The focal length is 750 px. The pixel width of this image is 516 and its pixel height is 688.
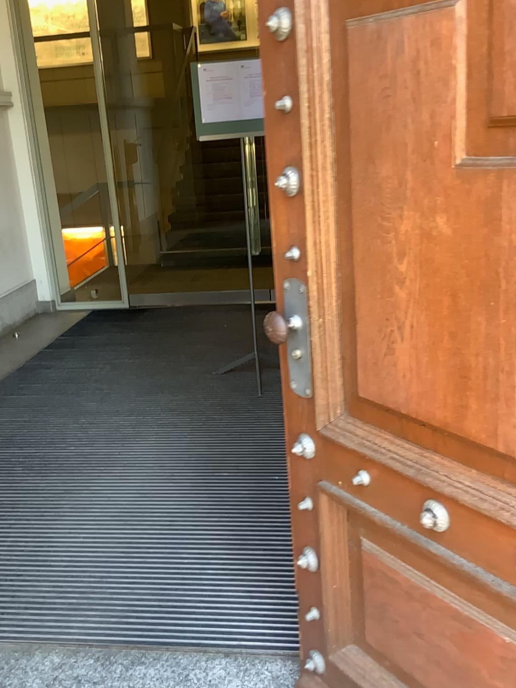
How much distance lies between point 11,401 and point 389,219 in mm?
3428

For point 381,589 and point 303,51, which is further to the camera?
point 381,589

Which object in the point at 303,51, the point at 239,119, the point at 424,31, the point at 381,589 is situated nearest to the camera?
the point at 424,31

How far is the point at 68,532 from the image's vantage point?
291 centimetres

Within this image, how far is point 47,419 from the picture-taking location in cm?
403

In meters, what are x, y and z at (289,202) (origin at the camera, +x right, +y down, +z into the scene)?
(0.07, -0.30, 1.60)

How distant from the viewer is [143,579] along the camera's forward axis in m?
2.59

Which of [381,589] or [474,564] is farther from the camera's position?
[381,589]

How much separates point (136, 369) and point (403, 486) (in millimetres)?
3343

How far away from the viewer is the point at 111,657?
2.23 meters

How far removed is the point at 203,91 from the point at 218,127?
0.20 m

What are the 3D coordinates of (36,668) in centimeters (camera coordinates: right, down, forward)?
(-65, 95, 219)

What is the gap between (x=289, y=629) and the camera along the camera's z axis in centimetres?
230

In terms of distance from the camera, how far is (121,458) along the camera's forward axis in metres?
3.53

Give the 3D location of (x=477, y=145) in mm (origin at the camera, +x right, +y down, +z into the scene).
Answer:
(337, -306, 1169)

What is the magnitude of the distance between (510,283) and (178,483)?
7.62 ft

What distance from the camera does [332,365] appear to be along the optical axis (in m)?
1.63

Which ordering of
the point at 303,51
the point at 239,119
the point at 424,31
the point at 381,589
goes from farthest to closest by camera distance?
the point at 239,119 → the point at 381,589 → the point at 303,51 → the point at 424,31

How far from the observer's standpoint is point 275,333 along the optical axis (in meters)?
1.71

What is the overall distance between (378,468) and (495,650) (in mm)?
386

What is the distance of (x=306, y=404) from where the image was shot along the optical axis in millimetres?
1699

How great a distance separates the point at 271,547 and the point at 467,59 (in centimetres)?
200

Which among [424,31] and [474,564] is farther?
[474,564]
